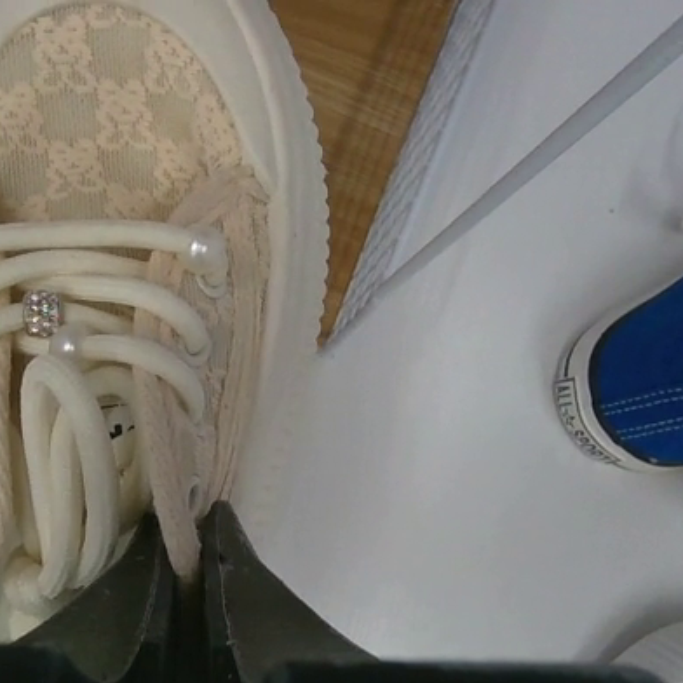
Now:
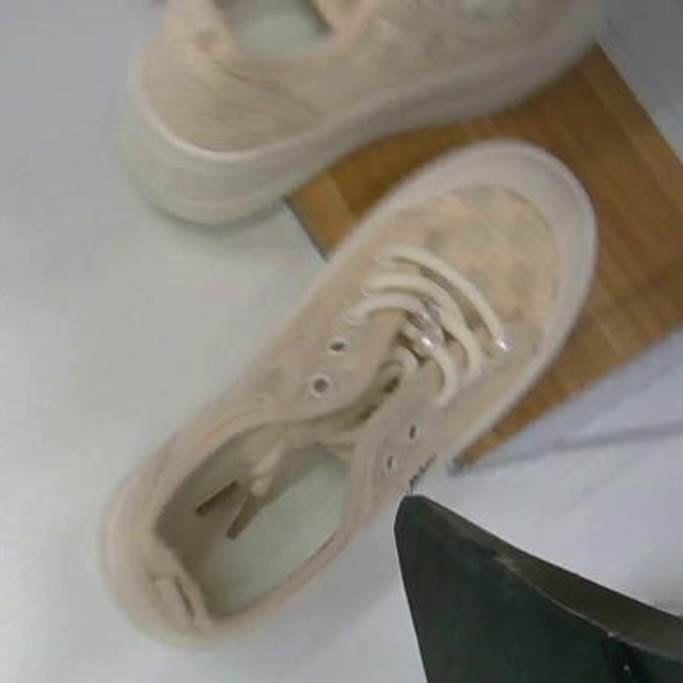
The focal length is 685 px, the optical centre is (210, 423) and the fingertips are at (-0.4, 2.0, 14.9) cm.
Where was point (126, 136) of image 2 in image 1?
out of view
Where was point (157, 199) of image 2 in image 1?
out of view
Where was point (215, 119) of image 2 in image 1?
out of view
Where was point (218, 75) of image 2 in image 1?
out of view
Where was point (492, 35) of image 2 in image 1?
out of view
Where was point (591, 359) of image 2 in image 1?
[375, 158]
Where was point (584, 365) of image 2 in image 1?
[371, 168]
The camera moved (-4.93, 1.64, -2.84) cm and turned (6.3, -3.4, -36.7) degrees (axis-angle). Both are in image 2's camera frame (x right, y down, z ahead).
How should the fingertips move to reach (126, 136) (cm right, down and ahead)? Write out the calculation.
Same point in image 1: out of view, so can't triangulate
Depth by eye ~ 27.7 cm
Right of the camera = (x - centre x) * depth / focal length = (126 - 210) * 27.7 / 685 = -3.4 cm
Down from the camera = (y - centre y) * depth / focal length = (136 - 423) * 27.7 / 685 = -11.6 cm
Offset = (right, down, depth) - fingertips = (-3.4, -11.6, 27.7) - (-0.4, 2.0, 14.9) = (-3.0, -13.6, 12.8) cm
Between the fingers? no
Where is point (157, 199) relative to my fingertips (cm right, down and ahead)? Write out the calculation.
Same point in image 1: out of view, so can't triangulate
Depth by eye ~ 29.1 cm
Right of the camera = (x - centre x) * depth / focal length = (157 - 210) * 29.1 / 685 = -2.3 cm
Down from the camera = (y - centre y) * depth / focal length = (199 - 423) * 29.1 / 685 = -9.5 cm
Offset = (right, down, depth) - fingertips = (-2.3, -9.5, 29.1) - (-0.4, 2.0, 14.9) = (-1.9, -11.5, 14.2) cm
Between the fingers? no
